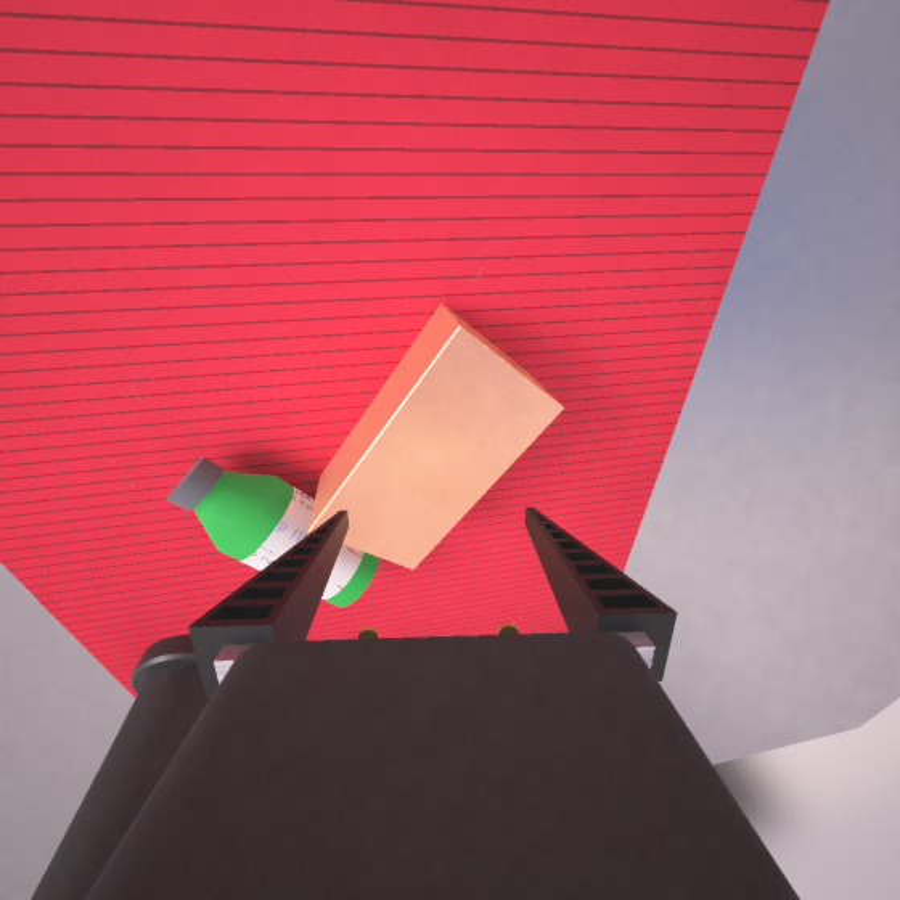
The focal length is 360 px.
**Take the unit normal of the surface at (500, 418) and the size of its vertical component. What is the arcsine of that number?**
~90°

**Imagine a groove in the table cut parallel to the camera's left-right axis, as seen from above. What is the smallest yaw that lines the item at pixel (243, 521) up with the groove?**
~50°

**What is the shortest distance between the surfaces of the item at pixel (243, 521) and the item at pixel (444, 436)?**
~0.7 cm

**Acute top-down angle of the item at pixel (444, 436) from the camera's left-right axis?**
~52°

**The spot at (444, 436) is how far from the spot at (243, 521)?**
~12.6 cm

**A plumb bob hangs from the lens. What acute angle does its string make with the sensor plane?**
~57°

